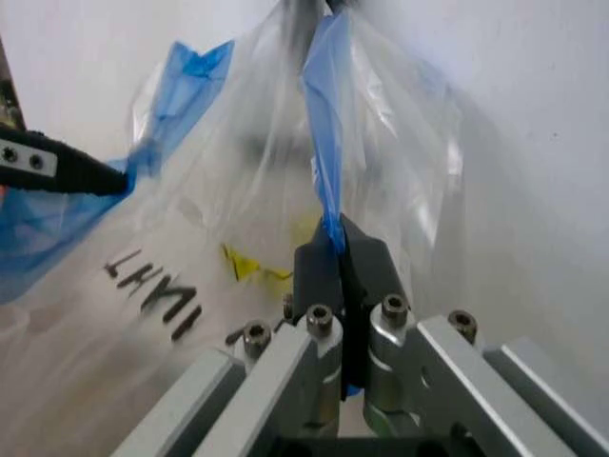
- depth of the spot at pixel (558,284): 12.9 inches
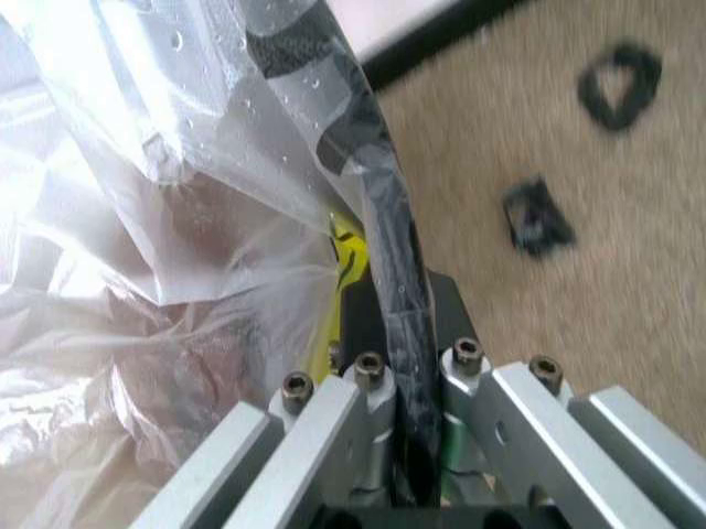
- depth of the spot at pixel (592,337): 12.4 inches
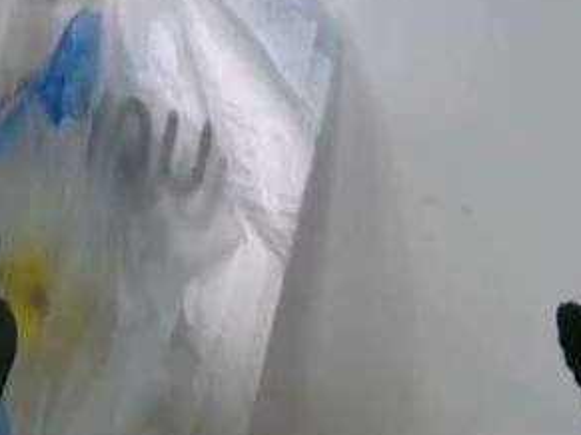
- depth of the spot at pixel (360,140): 14.0 inches
